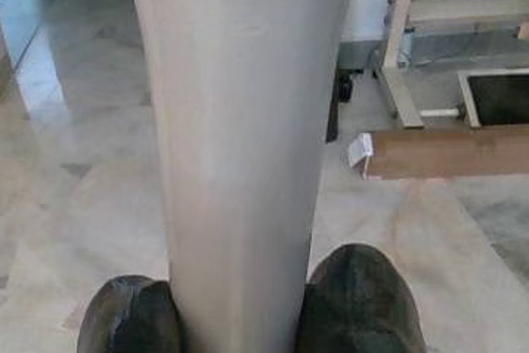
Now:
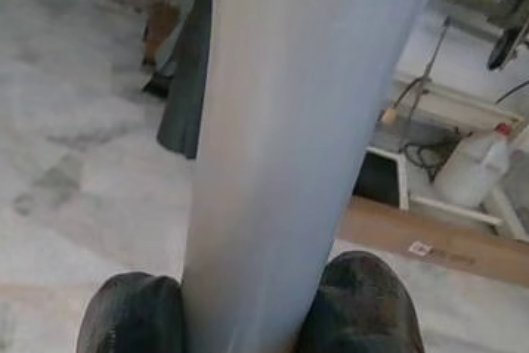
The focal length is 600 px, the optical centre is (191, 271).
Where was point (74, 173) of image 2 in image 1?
hidden
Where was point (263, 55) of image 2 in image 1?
moved
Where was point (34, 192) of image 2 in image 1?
hidden
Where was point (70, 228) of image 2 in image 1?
hidden
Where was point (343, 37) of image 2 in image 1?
moved
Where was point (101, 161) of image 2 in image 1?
hidden
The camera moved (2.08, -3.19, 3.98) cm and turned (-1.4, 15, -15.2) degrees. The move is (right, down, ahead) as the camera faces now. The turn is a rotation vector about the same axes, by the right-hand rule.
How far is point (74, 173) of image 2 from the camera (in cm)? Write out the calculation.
Match in image 1: hidden, so can't triangulate
Estimated depth: about 131.5 cm
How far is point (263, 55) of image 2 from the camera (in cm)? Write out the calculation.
Match in image 1: it moved, so can't triangulate
Estimated depth: about 6.3 cm
